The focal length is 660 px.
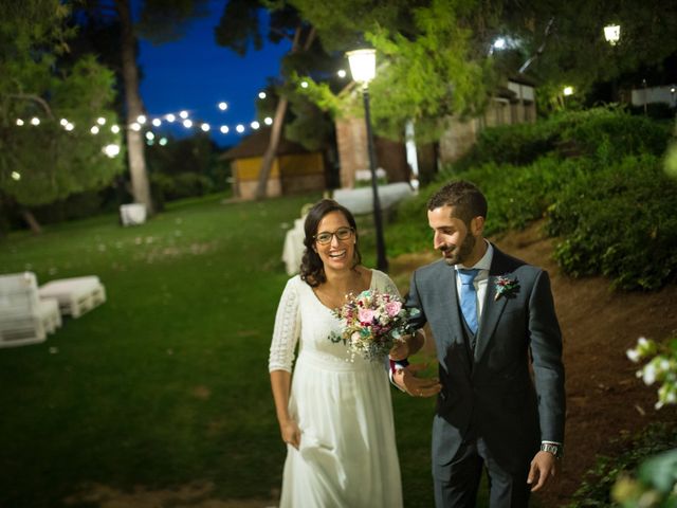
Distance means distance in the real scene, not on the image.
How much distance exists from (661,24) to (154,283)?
10911 millimetres

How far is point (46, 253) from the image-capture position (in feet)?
71.4

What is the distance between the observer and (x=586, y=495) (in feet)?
12.6

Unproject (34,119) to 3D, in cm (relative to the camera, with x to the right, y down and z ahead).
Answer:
(-761, -337, 1659)

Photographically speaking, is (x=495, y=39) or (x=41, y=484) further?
(x=495, y=39)

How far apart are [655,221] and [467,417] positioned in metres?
4.63

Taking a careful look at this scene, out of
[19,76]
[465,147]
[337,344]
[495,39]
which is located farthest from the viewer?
[465,147]

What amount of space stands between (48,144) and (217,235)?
5.81 meters

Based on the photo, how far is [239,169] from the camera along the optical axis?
44.1 meters

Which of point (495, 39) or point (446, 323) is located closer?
point (446, 323)

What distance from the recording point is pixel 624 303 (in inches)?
261

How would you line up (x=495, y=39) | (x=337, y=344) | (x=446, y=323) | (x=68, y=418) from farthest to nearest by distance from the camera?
(x=495, y=39), (x=68, y=418), (x=337, y=344), (x=446, y=323)

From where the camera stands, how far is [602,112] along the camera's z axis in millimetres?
6984

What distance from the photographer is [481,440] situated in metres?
2.88

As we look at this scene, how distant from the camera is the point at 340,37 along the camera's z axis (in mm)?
11219

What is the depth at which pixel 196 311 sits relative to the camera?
11.2 meters

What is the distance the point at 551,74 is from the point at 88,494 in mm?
6294

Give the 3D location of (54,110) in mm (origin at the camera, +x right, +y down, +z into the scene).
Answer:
(-7578, -3824, 17703)

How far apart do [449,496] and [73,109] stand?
1799 centimetres

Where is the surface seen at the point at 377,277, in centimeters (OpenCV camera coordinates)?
(21, 13, 360)

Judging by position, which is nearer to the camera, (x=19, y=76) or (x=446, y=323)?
(x=446, y=323)

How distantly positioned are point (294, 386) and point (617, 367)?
3.40 metres

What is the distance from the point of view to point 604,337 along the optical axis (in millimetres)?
6387
